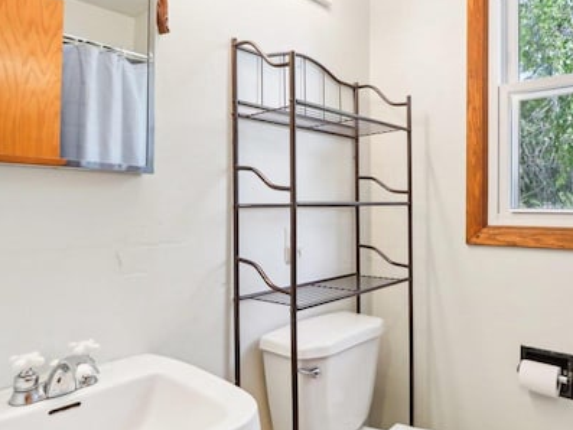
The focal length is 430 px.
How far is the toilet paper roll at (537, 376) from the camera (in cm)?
139.0
